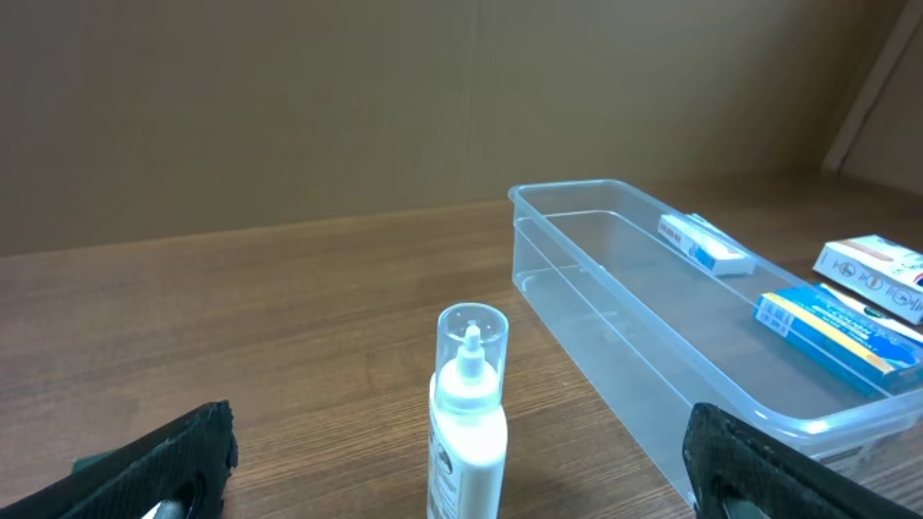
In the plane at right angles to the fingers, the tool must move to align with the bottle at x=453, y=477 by 0.3 centimeters left and 9.3 centimeters down.
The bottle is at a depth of 19.3 centimeters.
